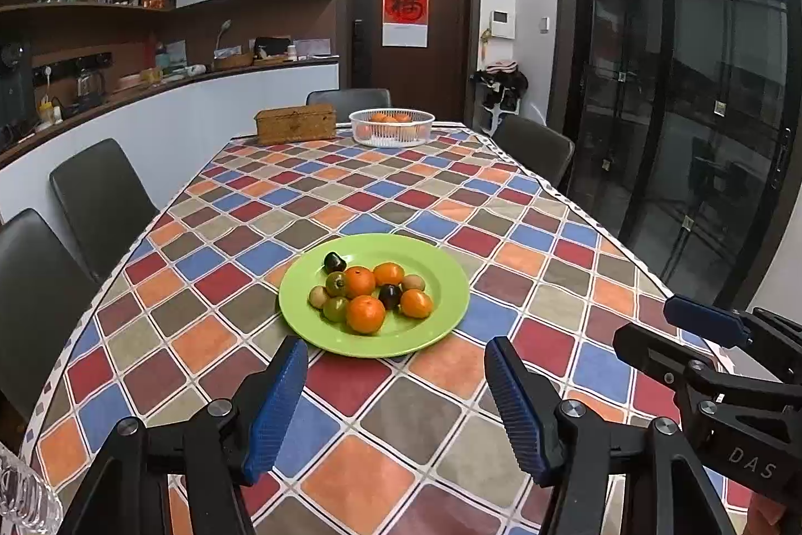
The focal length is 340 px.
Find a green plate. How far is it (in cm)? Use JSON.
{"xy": [401, 334], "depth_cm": 33.6}
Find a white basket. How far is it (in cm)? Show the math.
Location: (379, 134)
Opposite edges: (352, 128), (431, 128)
Apparent span = 431 − 352 = 79 px
Physical span ≈ 23.0 cm
Distance = focal length × physical span / apparent span = 340 × 23.0 / 79 = 99.0 cm
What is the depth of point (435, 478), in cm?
22.0
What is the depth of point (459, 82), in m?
2.312
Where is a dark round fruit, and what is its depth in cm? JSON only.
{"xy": [389, 294], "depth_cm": 36.4}
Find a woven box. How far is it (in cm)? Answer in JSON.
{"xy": [290, 124], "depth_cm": 95.4}
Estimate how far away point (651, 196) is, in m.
1.203
